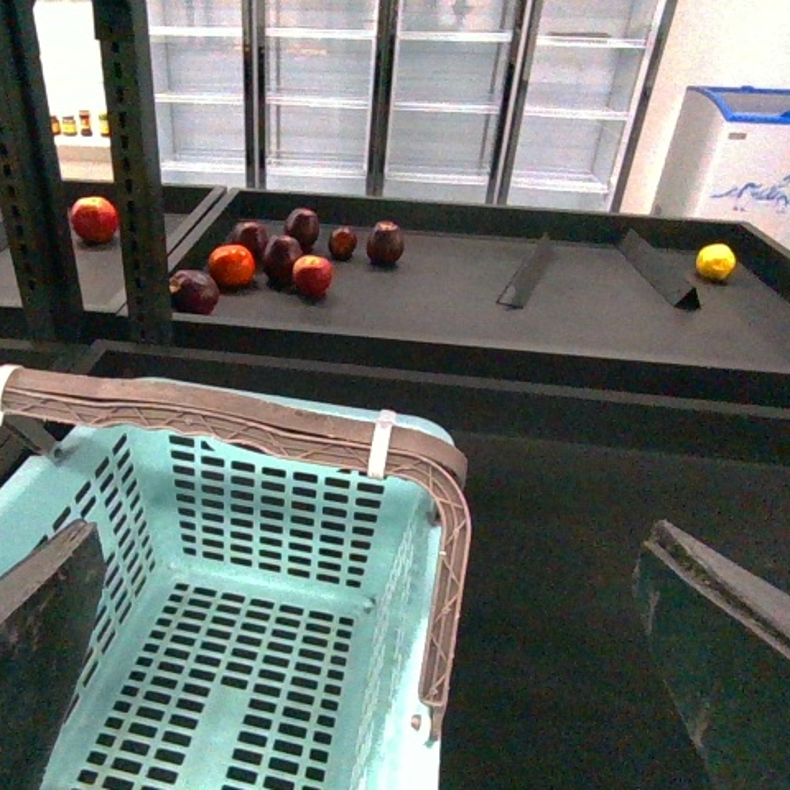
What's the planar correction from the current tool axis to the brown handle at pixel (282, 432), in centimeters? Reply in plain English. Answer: You'd move 2.0cm left and 9.9cm down.
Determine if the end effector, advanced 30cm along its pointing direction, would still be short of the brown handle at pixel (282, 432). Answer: No.
